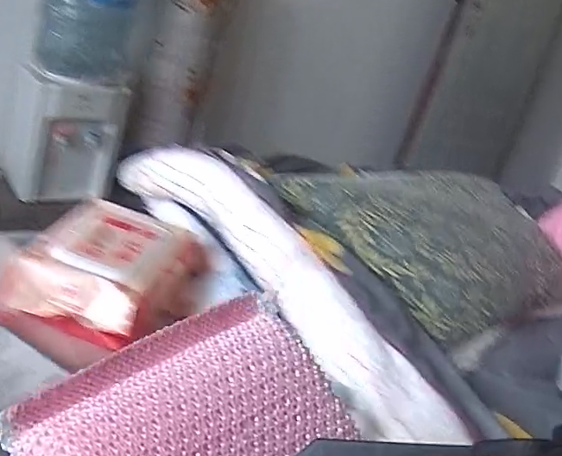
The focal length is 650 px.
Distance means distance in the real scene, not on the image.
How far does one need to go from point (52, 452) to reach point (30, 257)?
40.6 cm

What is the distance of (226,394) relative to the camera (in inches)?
5.98

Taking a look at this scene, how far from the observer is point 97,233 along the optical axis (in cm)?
56.9

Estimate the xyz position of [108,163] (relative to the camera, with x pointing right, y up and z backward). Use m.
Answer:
(-0.495, 0.200, -1.847)

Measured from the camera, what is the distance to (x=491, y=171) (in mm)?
3107

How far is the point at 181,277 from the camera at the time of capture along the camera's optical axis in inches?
23.24

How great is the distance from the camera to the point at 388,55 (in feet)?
7.992

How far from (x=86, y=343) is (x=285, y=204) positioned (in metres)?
0.248

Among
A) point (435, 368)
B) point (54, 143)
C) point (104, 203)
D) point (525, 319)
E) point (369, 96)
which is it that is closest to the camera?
point (435, 368)

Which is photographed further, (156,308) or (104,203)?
(104,203)

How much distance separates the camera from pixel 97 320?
0.496m

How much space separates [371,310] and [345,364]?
0.062 m

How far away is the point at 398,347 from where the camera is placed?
519 mm

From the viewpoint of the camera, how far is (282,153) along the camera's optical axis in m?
2.403

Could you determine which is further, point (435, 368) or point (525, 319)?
point (525, 319)

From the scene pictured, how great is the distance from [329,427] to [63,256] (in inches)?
16.05

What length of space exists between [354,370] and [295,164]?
442 mm

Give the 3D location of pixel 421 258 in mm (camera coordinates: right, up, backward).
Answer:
(144, -27, -656)

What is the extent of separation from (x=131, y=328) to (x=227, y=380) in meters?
0.357

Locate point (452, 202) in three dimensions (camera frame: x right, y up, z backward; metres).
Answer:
(0.226, 0.040, -0.838)

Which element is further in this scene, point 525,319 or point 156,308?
point 525,319

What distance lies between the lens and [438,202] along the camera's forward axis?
2.674 feet

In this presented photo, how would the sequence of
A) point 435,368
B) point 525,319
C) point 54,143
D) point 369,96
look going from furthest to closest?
1. point 369,96
2. point 54,143
3. point 525,319
4. point 435,368
